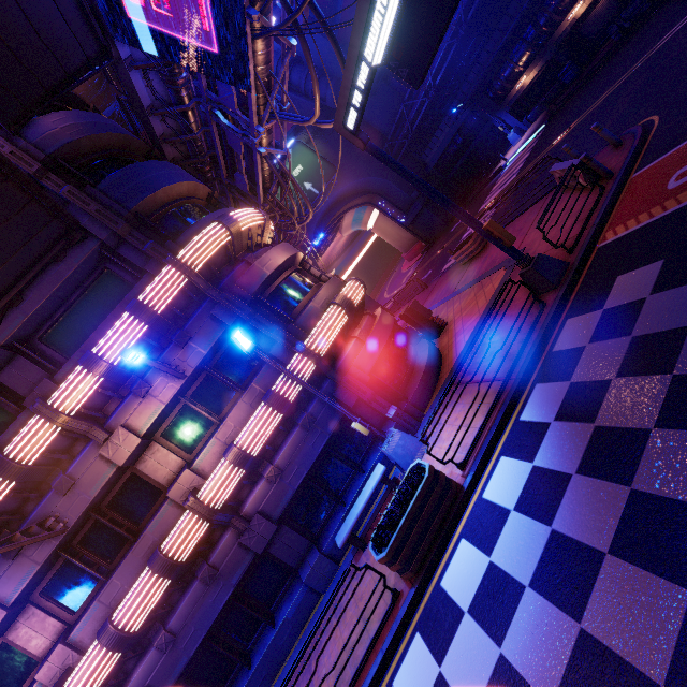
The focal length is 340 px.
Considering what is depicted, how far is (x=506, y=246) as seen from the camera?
30.5 ft

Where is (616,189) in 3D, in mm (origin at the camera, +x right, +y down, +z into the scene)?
(7580, -4274, 9531)

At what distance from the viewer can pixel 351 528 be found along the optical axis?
31.2 ft

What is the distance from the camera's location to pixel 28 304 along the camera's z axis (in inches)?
397

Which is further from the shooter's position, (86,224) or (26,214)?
(86,224)

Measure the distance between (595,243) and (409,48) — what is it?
667 cm

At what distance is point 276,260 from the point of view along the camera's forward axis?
12.3 metres

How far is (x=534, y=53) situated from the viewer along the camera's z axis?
25266 millimetres

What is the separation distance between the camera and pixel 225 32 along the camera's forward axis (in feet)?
31.1

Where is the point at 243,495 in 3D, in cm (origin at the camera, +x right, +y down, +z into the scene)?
(-305, 461, 1043)

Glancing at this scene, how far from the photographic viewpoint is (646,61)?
1405 cm

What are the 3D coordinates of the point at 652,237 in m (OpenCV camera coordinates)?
(6.50, -2.23, 7.23)

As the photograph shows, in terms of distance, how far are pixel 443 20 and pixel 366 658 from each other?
461 inches

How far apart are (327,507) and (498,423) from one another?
6506mm

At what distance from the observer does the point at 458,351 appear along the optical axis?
1239 centimetres

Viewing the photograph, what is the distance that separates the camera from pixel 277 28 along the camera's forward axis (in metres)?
8.99

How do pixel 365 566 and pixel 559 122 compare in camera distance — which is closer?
pixel 365 566

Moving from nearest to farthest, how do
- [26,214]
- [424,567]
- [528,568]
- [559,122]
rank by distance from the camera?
1. [528,568]
2. [424,567]
3. [26,214]
4. [559,122]

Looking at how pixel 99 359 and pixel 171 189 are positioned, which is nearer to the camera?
pixel 99 359

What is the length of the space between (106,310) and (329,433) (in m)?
8.21

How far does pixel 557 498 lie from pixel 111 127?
1743 centimetres

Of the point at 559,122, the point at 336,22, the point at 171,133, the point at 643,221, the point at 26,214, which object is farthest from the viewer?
the point at 336,22

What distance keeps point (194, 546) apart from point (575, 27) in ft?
117
